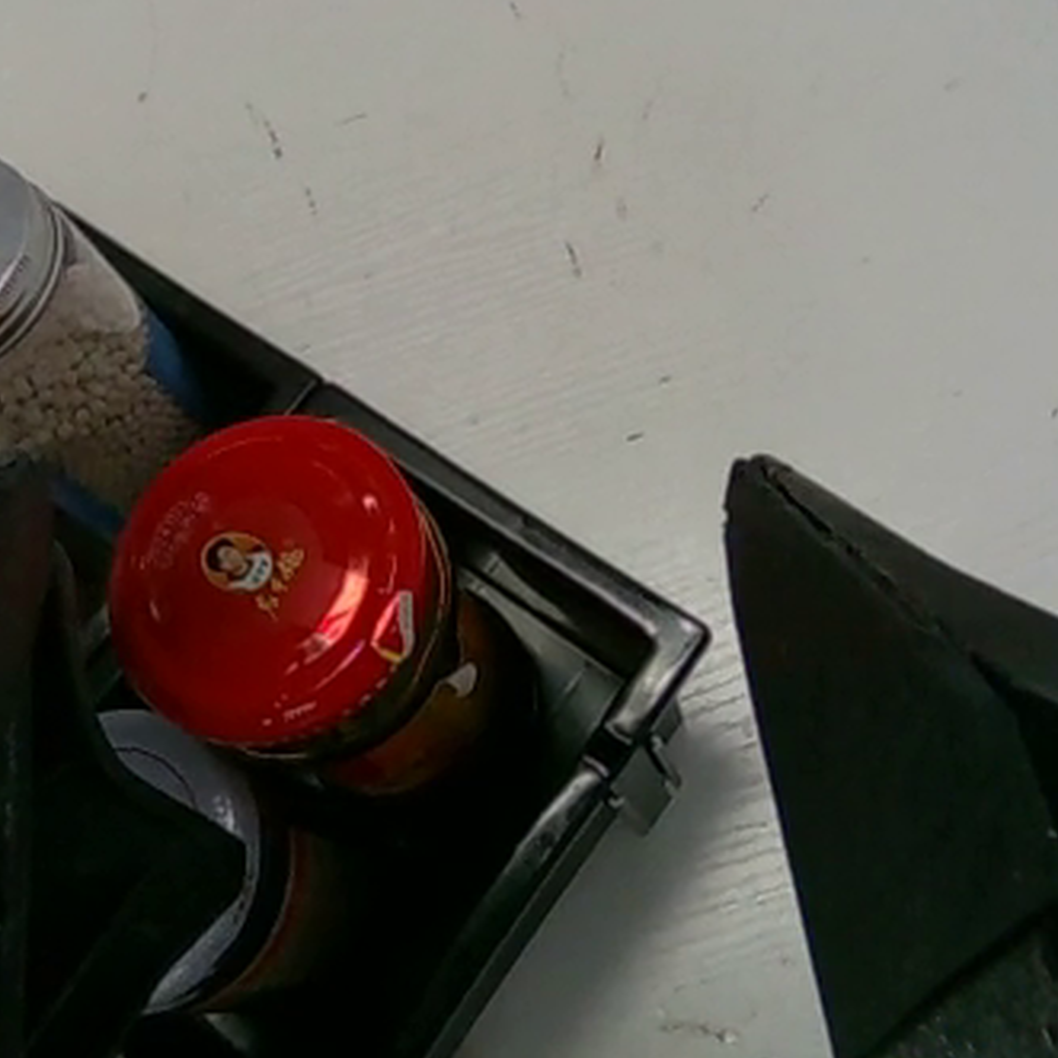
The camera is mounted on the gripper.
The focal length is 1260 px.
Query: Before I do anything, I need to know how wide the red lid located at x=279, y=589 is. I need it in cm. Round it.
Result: 6 cm
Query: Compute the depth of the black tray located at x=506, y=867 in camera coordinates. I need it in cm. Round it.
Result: 26 cm
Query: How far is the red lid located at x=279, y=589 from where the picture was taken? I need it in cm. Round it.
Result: 24 cm
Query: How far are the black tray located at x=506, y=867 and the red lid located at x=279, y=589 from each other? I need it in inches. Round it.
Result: 3 in
